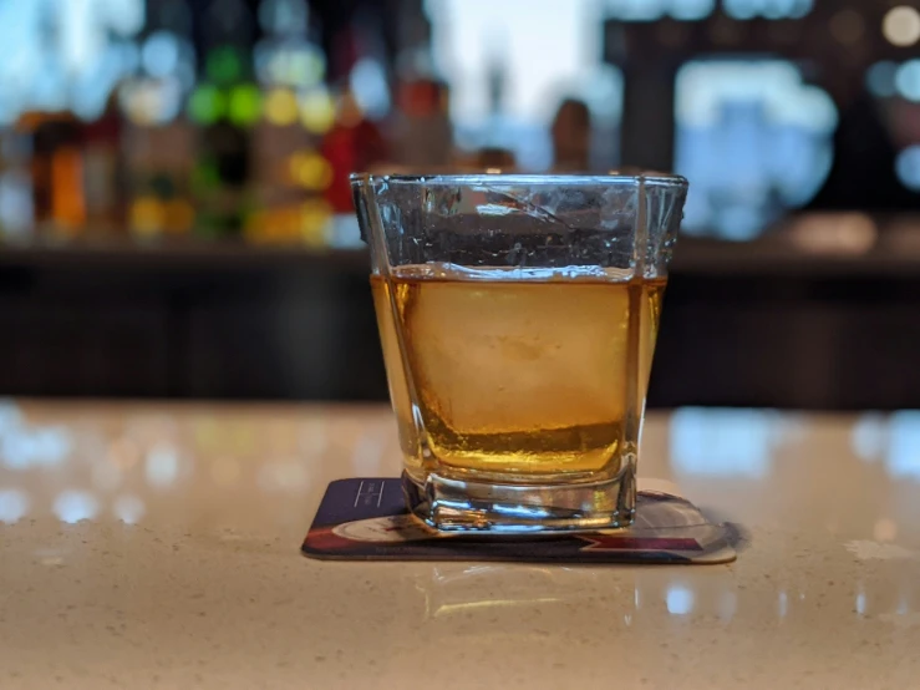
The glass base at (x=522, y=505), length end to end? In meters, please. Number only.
0.058

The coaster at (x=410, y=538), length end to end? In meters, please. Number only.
0.106

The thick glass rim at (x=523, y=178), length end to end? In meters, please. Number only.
0.084

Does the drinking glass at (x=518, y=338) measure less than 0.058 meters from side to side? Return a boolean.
false

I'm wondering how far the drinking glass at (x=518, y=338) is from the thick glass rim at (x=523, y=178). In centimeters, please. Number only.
4.1

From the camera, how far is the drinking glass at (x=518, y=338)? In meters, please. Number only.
0.412

